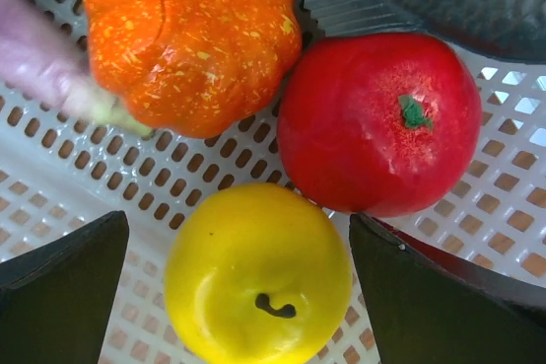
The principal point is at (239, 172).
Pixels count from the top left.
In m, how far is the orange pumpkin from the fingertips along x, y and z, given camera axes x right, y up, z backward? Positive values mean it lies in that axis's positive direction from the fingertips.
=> (-0.014, 0.064, 0.030)
